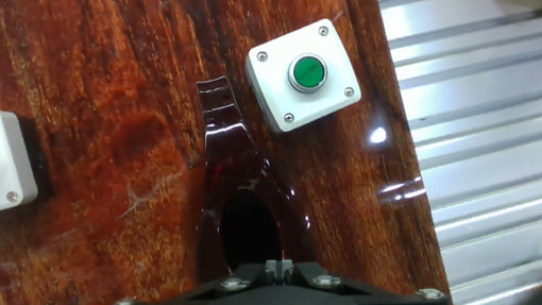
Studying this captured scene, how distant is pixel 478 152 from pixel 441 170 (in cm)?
4.3

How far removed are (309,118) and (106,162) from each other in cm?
18.6

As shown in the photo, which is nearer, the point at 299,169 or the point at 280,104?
the point at 280,104

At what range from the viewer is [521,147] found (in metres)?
0.474

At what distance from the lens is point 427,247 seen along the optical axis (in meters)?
0.464

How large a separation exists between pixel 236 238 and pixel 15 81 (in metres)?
0.253

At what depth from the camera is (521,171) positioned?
475 millimetres

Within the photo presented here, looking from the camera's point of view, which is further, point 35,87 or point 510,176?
point 510,176

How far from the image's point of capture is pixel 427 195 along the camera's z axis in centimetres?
46.4

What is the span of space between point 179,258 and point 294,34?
22.2cm

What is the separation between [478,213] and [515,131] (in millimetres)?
90

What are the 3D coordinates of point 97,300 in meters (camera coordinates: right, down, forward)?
(-0.150, 0.128, 0.428)

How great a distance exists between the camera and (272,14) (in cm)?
44.2

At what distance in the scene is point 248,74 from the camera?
0.412 m

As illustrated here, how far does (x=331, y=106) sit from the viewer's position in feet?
1.227

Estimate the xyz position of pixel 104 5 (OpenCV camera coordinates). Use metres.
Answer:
(-0.146, -0.129, 0.425)

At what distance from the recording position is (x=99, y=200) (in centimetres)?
42.8

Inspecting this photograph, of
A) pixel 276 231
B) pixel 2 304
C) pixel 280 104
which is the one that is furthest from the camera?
pixel 2 304

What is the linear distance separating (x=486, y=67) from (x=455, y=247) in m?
0.180

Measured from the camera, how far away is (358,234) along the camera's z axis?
0.455m

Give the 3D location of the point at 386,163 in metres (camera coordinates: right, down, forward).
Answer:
(0.111, 0.010, 0.457)

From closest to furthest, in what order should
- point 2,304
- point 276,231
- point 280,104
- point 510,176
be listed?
point 276,231 < point 280,104 < point 2,304 < point 510,176

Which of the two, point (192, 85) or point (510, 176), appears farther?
point (510, 176)
